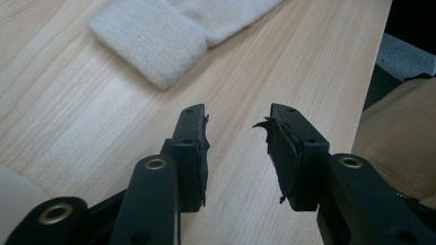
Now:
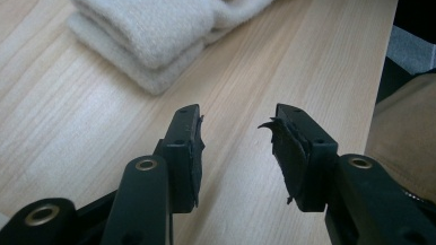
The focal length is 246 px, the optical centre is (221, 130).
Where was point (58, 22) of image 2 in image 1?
[78, 23]
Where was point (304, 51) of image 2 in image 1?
[299, 53]
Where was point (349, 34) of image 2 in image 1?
[342, 39]
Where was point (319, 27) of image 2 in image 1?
[313, 32]
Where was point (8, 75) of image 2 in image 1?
[35, 67]
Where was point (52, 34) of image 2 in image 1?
[73, 33]
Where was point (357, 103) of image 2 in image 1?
[347, 101]
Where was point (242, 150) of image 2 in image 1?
[239, 139]
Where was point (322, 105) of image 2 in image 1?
[314, 102]
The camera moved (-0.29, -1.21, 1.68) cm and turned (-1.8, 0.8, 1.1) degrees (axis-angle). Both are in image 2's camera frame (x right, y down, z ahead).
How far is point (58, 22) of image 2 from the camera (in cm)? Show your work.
Same point in image 1: (78, 23)
Lens distortion: small
Corrected for the turn = (78, 23) rotated by (1.8, -0.8, -1.1) degrees = (69, 16)
Shift in x = 69 - 58 = 11 px
Pixels from centre = 69 - 221 = -152 px
Depth = (focal length × move right - pixels from centre × move ahead) / shift = (246 × (-0.29) - (-152) × 1.68) / 11 = (-71.34 - (-255.36)) / 11 = 184.02 / 11 = 16.7 cm
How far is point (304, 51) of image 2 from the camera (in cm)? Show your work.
Same point in image 1: (299, 53)
Lens distortion: small
Corrected for the turn = (299, 53) rotated by (1.8, -0.8, -1.1) degrees = (294, 43)
Shift in x = 294 - 304 = -10 px
Pixels from centre = 294 - 221 = 73 px
Depth = (focal length × move right - pixels from centre × move ahead) / shift = (246 × (-0.29) - 73 × 1.68) / (-10) = (-71.34 - 122.64) / (-10) = -193.98 / (-10) = 19.4 cm
